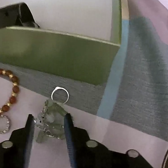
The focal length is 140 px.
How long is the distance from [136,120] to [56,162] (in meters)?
0.096

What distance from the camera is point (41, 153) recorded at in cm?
12.3

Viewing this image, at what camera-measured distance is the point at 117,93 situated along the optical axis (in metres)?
0.154

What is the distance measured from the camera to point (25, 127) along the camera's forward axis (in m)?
0.091

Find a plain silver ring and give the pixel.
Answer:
(60,94)

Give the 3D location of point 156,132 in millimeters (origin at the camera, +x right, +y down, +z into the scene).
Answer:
(90, 55, 141)

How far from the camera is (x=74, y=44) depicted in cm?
9.6

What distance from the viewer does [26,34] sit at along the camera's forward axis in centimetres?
9.1

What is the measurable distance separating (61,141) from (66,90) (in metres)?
0.055

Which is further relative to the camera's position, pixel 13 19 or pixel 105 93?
pixel 105 93

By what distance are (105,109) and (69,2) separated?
0.177m

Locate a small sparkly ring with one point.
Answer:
[1,124]

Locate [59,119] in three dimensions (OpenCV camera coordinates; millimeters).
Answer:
(-25, 36, 136)

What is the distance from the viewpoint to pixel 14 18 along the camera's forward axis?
9.0cm

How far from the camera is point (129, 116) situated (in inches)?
5.75

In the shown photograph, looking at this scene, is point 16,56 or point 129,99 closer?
point 16,56

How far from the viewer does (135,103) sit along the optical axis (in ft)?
0.499

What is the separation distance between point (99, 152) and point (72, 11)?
0.640 feet

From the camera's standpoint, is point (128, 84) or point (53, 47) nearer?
point (53, 47)
